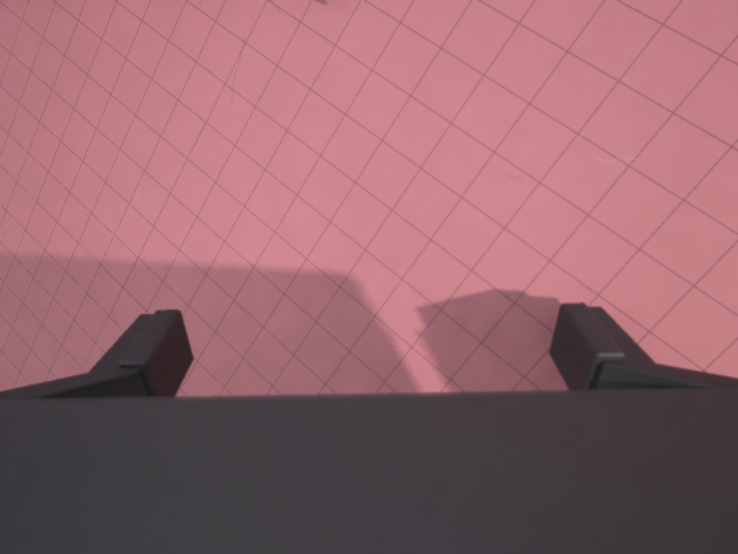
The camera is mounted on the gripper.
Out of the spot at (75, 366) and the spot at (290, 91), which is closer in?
Going with the spot at (290, 91).

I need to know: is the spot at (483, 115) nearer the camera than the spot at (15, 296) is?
Yep

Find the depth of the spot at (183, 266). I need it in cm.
The depth is 17.2 cm.

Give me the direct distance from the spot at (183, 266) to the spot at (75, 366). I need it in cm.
Around 7.8 cm.

